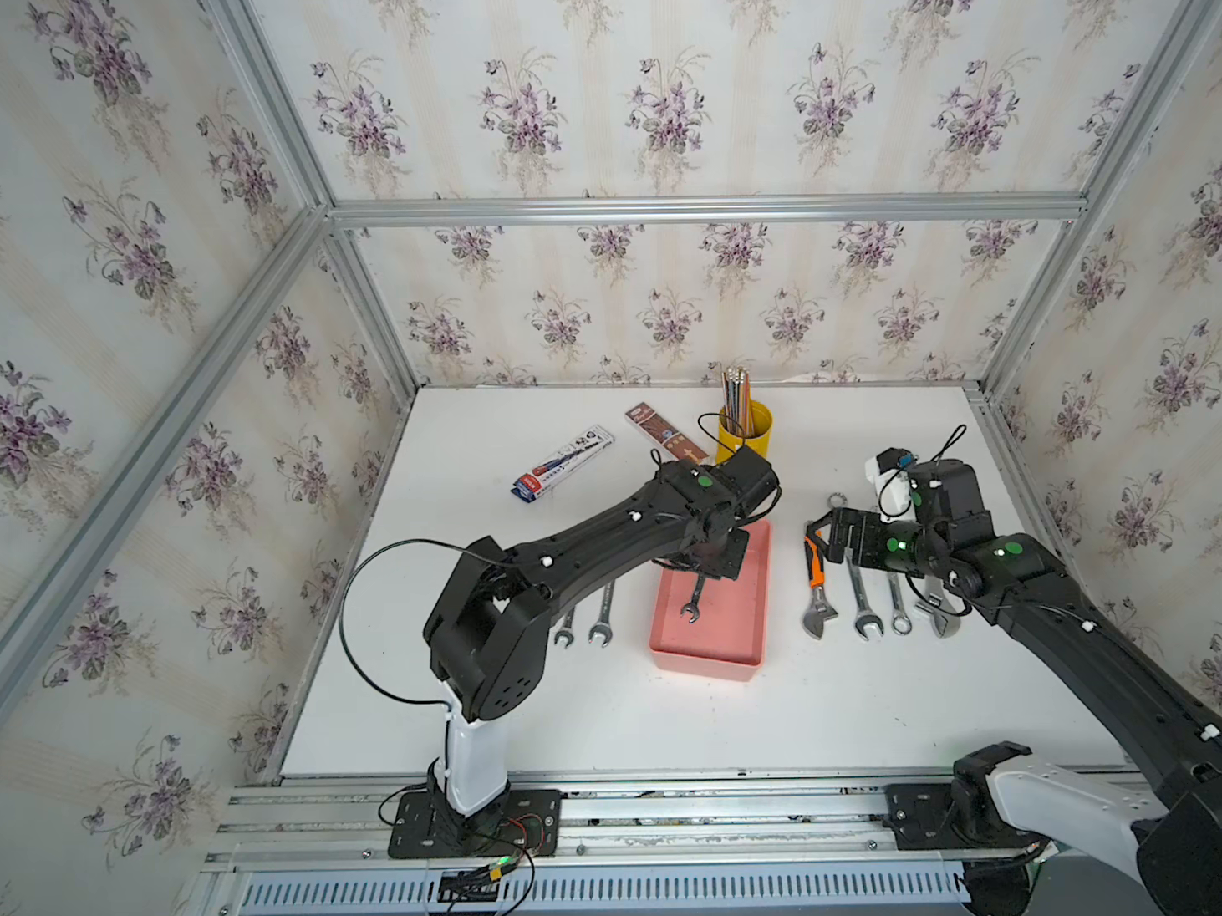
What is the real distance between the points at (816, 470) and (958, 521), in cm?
48.7
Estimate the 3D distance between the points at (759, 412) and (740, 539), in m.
0.344
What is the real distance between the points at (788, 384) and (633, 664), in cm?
65.1
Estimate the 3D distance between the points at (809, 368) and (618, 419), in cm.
39.9
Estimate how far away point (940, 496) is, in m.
0.621
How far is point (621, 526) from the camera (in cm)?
55.3
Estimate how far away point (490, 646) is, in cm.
47.3
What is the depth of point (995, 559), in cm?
56.8
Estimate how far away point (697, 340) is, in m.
1.195
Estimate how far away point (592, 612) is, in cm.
92.1
